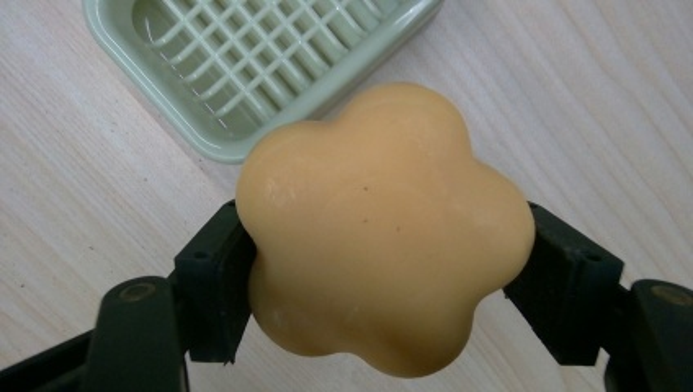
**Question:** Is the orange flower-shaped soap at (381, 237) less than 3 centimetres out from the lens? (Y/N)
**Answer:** N

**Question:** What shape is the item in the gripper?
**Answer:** A rounded five-lobed flower

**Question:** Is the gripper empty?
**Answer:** No, it is holding a tan-orange object.

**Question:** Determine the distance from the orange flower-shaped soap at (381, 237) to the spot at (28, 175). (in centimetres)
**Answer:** 17.7

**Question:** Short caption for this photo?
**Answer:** Gripper holding an item near a green dish

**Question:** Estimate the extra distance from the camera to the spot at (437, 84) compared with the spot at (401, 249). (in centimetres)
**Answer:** 9.0

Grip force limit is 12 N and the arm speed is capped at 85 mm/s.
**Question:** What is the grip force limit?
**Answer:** The grip force limit is 12 N.

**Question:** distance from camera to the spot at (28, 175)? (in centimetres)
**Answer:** 16.0

